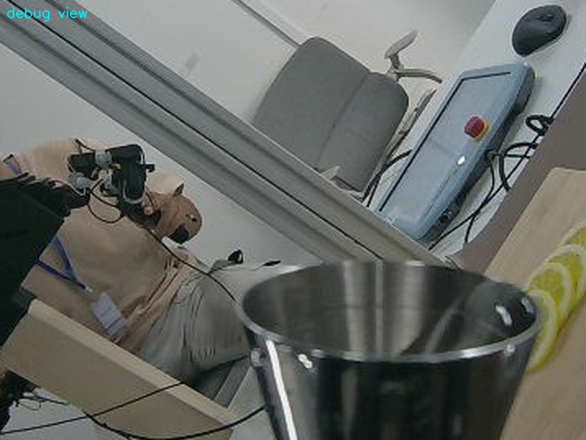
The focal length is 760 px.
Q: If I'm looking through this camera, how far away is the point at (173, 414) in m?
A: 1.31
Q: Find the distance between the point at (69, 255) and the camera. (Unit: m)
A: 1.74
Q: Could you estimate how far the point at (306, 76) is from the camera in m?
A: 2.52
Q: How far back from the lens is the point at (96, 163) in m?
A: 1.30
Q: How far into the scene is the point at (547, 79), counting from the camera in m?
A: 1.05
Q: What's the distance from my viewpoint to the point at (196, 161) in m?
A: 0.64
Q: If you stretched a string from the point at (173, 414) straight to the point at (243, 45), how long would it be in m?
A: 1.59
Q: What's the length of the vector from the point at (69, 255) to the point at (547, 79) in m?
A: 1.14
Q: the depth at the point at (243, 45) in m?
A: 2.60
